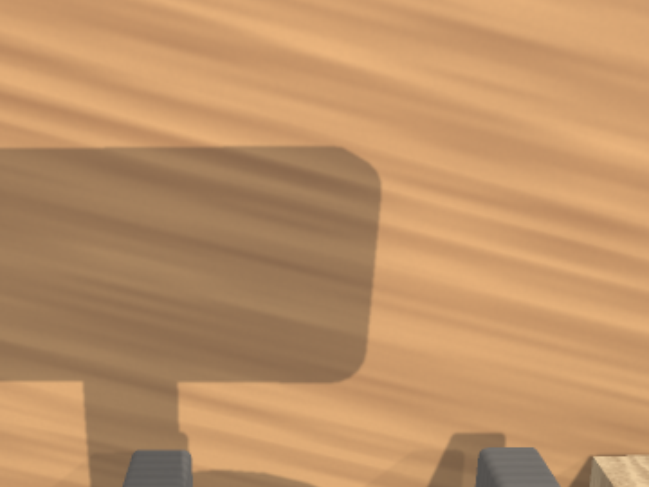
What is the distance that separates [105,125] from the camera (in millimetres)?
111

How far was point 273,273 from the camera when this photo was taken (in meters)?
0.117

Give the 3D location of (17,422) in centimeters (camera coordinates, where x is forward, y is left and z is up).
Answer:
(12.3, 5.2, -3.0)

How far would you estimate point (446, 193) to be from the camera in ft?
0.377

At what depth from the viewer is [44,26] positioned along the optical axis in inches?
4.21

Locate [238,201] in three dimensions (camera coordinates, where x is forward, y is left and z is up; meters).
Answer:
(0.114, 0.013, 0.006)

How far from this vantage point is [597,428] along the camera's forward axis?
0.126 m

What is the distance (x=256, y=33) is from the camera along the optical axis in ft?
0.355

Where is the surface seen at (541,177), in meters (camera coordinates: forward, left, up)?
(0.115, -0.031, 0.009)

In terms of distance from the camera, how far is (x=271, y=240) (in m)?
0.116

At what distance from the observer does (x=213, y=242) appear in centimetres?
11.6

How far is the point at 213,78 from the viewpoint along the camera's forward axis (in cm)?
11.0
